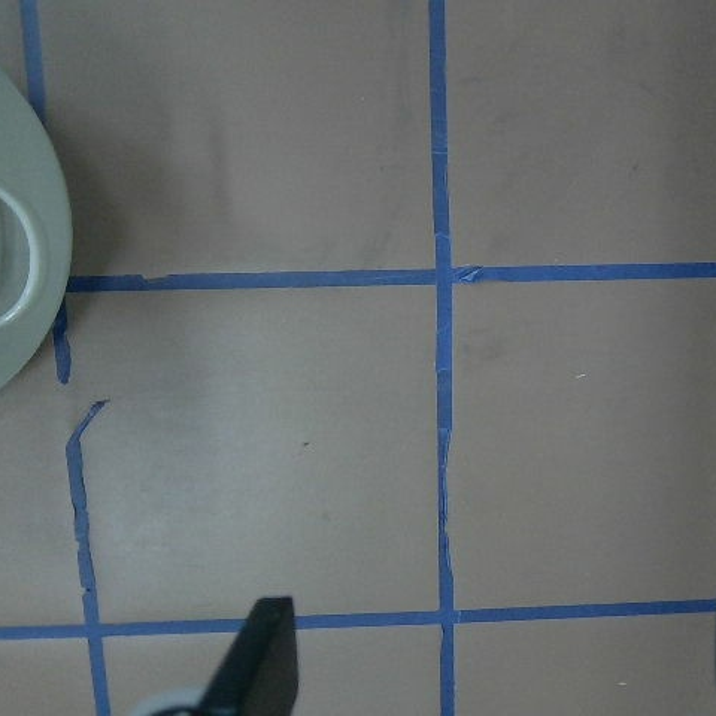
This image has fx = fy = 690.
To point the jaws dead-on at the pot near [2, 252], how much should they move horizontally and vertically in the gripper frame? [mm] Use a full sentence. The alignment correction needed for the pot near [2, 252] in the gripper frame is 230 millimeters to the left and 93 millimeters up.
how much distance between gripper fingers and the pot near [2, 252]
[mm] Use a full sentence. Distance from the claw tips to the pot near [2, 252] is estimated at 308 millimeters.
